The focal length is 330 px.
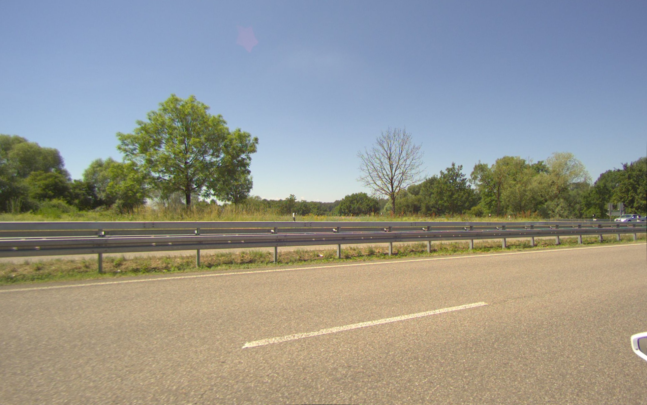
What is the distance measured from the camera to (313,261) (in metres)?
8.29

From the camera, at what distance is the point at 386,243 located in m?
11.8

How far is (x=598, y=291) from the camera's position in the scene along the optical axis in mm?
6133

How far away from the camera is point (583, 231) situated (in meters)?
18.6

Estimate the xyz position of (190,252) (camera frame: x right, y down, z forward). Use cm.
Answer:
(-360, 121, 883)

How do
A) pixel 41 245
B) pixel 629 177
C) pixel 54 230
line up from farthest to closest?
1. pixel 629 177
2. pixel 54 230
3. pixel 41 245

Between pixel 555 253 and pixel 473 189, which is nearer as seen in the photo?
pixel 555 253

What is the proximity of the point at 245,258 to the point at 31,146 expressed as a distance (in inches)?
2904

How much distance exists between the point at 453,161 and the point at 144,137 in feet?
147

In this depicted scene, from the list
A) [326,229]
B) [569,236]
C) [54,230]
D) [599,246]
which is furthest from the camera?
[569,236]

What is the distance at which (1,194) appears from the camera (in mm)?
33667

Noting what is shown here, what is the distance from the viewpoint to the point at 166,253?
27.9 ft

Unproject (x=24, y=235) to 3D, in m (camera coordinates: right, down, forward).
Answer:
(-6.14, 0.59, 6.75)

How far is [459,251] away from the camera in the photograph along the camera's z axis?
10986mm

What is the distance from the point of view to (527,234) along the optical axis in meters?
14.9

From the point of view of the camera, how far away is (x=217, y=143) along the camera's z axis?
81.3ft

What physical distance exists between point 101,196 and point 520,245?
55735 mm

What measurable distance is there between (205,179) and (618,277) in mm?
21703

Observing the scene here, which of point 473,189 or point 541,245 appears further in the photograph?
point 473,189

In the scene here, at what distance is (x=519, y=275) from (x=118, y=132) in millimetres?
25357

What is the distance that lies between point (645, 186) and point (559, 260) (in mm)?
75398

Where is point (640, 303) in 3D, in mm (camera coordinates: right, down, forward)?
(5063, 1524, 5351)

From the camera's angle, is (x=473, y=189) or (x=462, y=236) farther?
(x=473, y=189)
